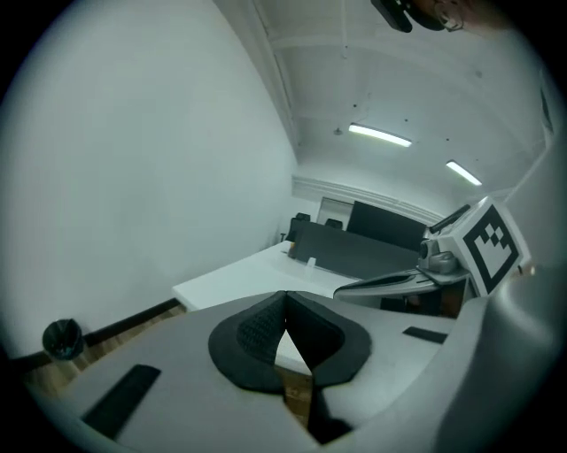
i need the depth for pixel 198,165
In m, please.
roughly 0.894 meters
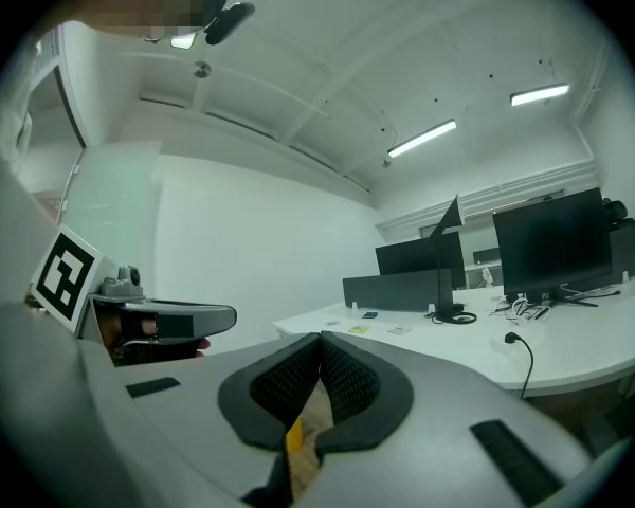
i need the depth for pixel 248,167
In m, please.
roughly 1.987 meters
